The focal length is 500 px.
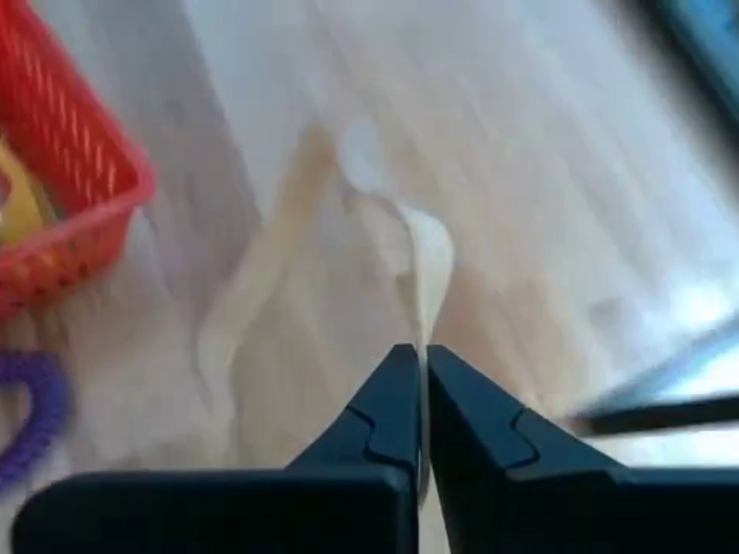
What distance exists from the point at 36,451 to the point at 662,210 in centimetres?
30.4

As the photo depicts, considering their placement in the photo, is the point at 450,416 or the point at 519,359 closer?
the point at 450,416

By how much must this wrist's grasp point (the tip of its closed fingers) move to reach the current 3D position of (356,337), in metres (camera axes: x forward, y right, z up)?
(0.087, -0.018, -0.005)

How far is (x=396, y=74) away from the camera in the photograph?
0.26 meters

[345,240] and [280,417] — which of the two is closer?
[280,417]

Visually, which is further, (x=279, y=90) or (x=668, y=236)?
(x=668, y=236)

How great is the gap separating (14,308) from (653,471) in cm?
18.3

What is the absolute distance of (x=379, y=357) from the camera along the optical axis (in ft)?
0.64

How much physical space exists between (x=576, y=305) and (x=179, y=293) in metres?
0.17

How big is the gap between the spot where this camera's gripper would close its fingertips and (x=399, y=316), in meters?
0.10

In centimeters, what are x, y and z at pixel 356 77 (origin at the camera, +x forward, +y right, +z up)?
(24.7, -0.6, 9.9)

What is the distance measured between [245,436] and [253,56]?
170mm

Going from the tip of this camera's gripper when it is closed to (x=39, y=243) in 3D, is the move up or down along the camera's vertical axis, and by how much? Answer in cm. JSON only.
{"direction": "up", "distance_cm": 2.6}

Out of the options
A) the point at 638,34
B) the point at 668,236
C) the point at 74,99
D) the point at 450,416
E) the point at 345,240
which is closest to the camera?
the point at 450,416

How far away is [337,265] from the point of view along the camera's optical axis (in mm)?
205

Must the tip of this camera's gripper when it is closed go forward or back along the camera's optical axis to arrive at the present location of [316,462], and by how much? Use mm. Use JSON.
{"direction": "back", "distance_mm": 50}

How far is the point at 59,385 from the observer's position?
6.23 inches

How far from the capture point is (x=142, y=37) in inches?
8.66

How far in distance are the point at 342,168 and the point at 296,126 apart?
2.8 centimetres

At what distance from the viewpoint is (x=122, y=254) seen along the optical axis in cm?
18.1

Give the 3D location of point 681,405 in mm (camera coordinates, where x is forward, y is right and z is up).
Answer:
(167, 107, -44)

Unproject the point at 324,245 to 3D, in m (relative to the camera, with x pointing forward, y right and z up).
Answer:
(0.207, -0.018, 0.013)

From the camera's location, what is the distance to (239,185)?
0.677 ft

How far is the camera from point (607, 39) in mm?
322

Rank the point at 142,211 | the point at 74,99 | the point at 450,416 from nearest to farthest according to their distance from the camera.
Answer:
1. the point at 450,416
2. the point at 74,99
3. the point at 142,211

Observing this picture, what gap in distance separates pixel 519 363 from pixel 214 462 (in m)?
0.13

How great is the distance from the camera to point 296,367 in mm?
185
